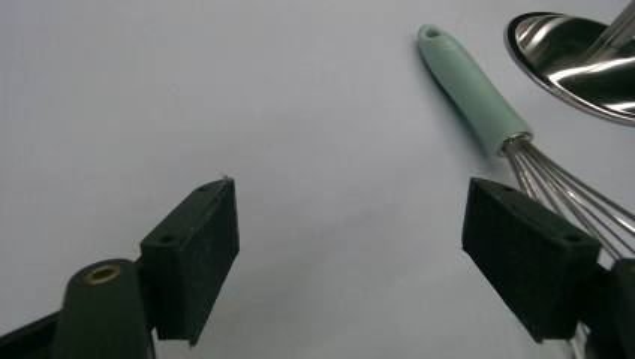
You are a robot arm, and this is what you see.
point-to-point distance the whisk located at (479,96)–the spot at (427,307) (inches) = 4.9
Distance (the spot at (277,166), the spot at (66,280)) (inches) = 3.9
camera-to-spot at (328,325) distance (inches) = 5.1
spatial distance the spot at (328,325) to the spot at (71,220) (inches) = 4.7
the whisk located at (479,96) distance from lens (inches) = 7.4
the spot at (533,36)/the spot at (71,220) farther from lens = spot at (533,36)
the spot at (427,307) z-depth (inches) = 5.4
